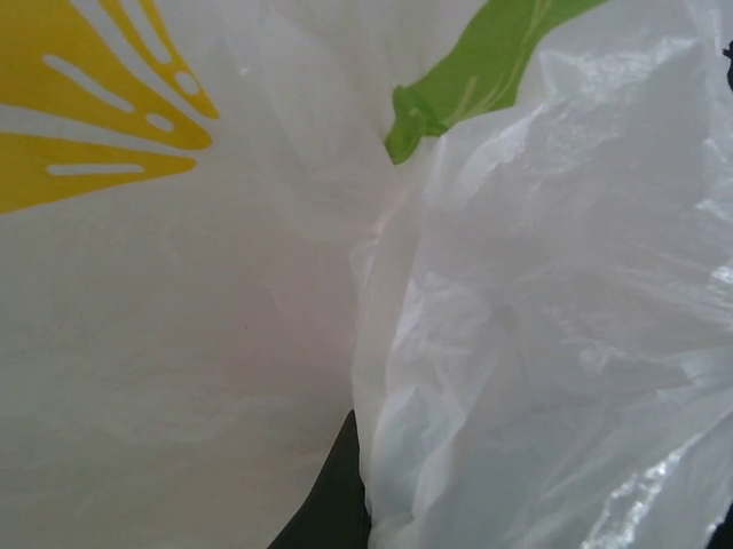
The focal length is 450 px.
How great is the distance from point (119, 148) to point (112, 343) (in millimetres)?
84

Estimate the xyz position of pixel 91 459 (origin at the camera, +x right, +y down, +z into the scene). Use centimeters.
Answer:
(-9.8, 6.6, 15.9)

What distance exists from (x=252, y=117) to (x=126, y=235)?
7.6 cm

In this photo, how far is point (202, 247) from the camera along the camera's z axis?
0.19 m

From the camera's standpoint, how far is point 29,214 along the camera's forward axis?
176mm

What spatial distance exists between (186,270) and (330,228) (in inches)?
2.58

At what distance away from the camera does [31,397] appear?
6.31 inches

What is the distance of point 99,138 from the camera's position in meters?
0.19

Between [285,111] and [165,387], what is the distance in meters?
0.13

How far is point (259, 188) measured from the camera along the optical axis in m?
0.20

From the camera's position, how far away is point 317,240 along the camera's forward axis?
0.677 feet

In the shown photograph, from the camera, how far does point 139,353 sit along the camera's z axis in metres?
0.17

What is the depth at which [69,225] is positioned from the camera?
0.18 meters

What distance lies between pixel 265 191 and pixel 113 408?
10.8cm

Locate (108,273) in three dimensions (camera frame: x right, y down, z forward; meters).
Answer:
(-0.103, -0.001, 0.179)

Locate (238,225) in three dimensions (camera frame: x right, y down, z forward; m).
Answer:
(-0.056, -0.022, 0.199)

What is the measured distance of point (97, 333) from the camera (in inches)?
6.83

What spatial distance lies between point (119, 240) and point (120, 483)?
0.305 feet
